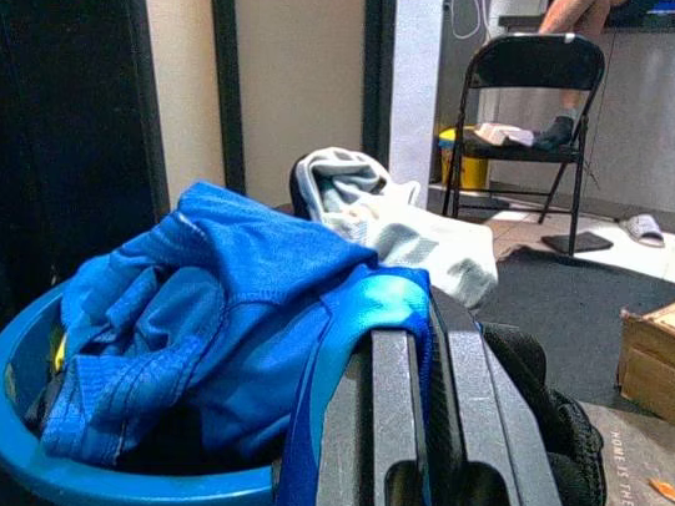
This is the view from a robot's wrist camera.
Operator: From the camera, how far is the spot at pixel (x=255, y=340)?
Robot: around 25.5 centimetres
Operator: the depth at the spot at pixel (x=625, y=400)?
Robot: around 109.2 centimetres
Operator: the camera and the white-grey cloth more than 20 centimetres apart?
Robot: yes
